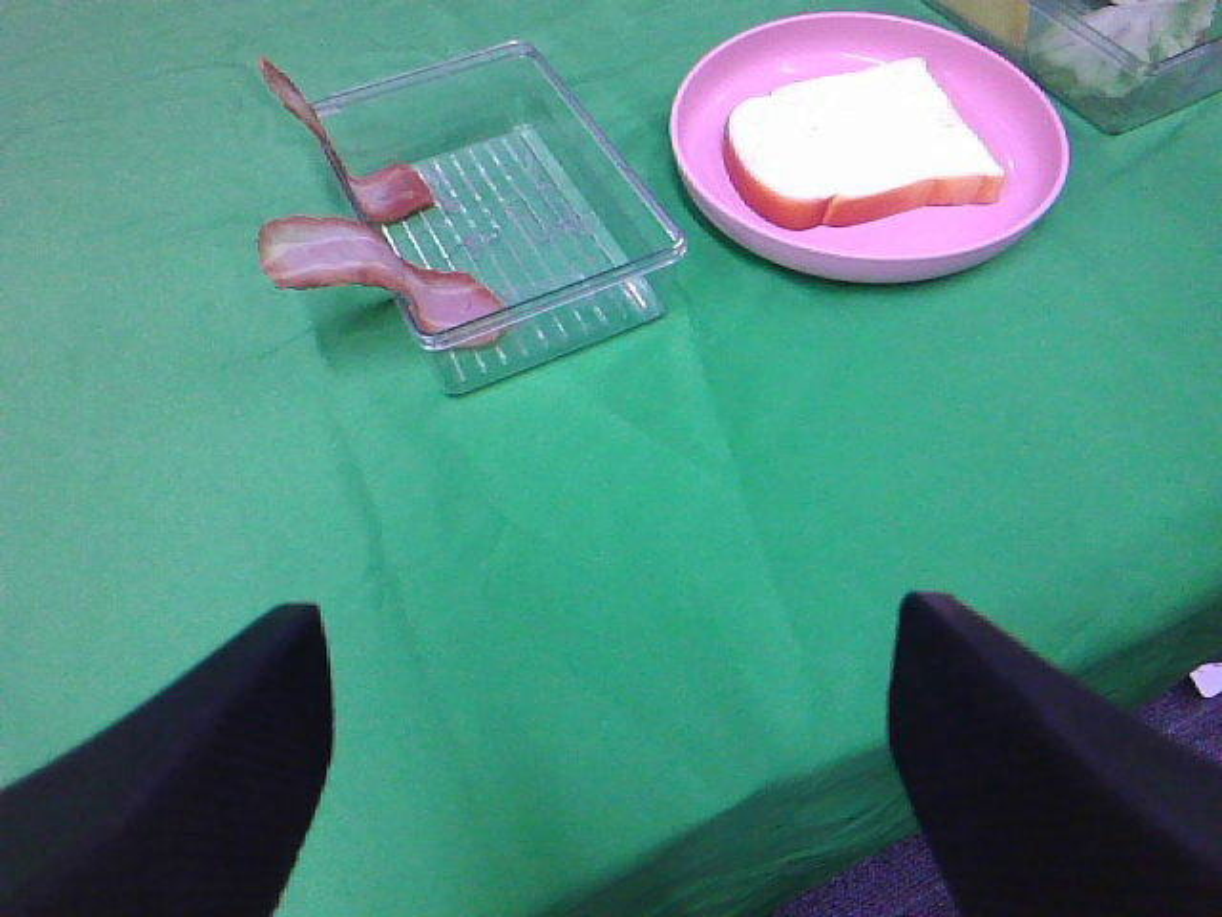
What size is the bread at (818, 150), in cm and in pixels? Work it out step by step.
Real span ≈ 13.1 cm
Opposite edges: (725, 165), (969, 127)
Span in pixels = √((969 − 725)² + (165 − 127)²) = 247 px
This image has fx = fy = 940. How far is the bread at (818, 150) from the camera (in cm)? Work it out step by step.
Depth = focal length × real span ÷ span in pixels = 940 × 13.1 ÷ 247 = 49.9 cm
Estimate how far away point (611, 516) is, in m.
0.405
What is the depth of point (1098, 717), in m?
0.088
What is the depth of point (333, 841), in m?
0.331
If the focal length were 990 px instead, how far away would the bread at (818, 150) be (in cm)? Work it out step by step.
Depth = focal length × real span ÷ span in pixels = 990 × 13.1 ÷ 247 = 52.5 cm
